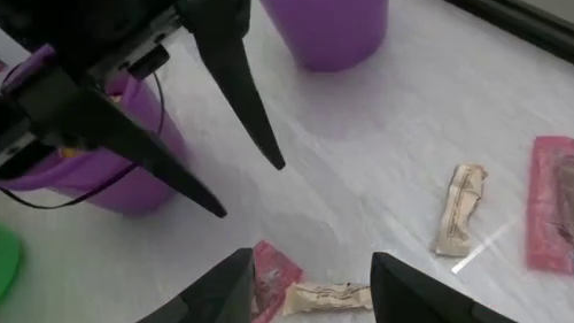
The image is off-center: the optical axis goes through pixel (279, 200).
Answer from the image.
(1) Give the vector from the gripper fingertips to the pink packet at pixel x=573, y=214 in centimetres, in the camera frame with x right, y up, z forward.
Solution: (20.4, 0.8, 16.1)
